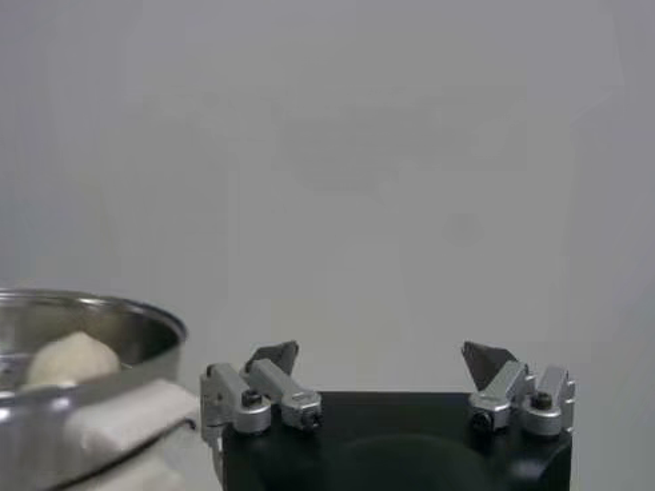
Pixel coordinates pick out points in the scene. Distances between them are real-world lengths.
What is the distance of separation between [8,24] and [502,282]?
1.015 m

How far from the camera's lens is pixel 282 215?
2.034ft

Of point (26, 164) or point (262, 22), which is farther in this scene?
point (26, 164)

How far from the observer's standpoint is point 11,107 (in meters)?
0.879

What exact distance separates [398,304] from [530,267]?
0.164 meters

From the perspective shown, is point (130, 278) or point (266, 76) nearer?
point (266, 76)

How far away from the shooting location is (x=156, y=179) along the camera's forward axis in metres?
0.721

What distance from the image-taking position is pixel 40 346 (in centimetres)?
51.4

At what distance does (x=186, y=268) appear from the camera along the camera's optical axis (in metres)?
0.696

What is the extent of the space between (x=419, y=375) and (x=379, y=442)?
1.385ft

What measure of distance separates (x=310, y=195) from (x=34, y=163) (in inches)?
23.10

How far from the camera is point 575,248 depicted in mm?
458

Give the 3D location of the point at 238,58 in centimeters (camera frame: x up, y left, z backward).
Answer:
(27.7, 13.1, -65.7)

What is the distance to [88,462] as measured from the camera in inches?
12.13

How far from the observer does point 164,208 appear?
28.13 inches

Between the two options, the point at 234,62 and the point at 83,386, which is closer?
the point at 83,386

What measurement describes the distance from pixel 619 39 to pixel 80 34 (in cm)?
84.1

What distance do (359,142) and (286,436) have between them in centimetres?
47.6

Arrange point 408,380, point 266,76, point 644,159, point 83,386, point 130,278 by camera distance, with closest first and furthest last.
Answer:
point 83,386, point 644,159, point 408,380, point 266,76, point 130,278

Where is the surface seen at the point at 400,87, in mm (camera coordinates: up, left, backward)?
(201, -94, -551)

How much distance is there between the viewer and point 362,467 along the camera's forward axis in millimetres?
125

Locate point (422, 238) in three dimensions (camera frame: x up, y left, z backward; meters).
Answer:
(0.009, -0.118, -0.533)

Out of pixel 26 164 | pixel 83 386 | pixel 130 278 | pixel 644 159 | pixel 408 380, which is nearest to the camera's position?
pixel 83 386
